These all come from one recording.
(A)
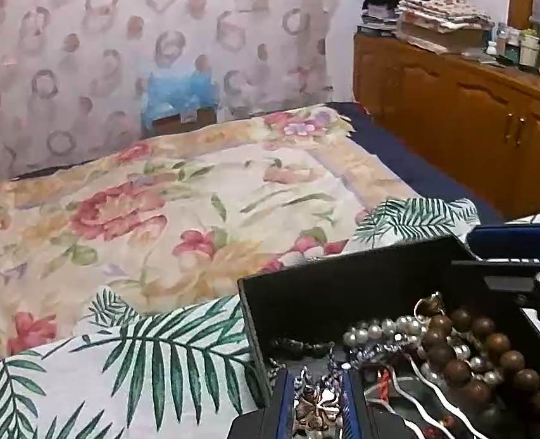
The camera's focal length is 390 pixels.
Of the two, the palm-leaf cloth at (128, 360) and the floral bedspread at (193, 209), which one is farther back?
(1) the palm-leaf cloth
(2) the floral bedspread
(2) the floral bedspread
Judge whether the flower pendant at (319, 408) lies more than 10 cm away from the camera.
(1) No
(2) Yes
(2) Yes
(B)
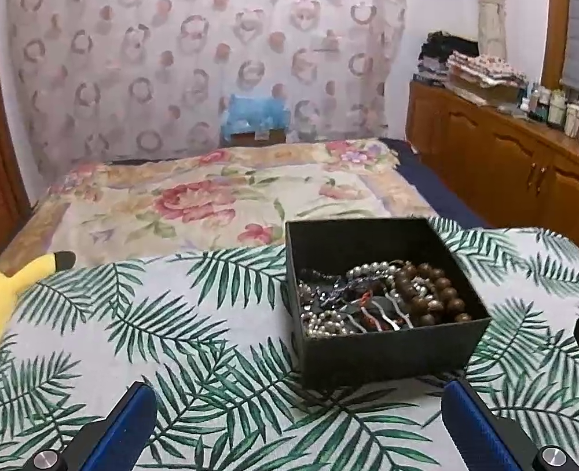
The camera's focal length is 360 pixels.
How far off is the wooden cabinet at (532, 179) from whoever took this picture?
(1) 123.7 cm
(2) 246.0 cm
(1) 123.7 cm
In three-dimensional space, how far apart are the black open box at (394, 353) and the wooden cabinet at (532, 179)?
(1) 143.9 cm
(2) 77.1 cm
(1) 143.9 cm
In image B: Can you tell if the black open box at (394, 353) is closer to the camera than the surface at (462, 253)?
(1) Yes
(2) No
(1) Yes
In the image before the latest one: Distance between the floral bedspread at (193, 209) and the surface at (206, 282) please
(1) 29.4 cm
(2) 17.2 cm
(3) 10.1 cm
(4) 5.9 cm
(1) 29.4 cm
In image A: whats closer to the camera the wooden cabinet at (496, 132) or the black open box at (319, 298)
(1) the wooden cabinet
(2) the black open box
(2) the black open box
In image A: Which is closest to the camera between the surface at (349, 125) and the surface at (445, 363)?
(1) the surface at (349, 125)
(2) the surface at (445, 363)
(2) the surface at (445, 363)
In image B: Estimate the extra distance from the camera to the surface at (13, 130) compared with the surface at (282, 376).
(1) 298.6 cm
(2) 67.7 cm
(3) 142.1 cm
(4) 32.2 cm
(3) 142.1 cm
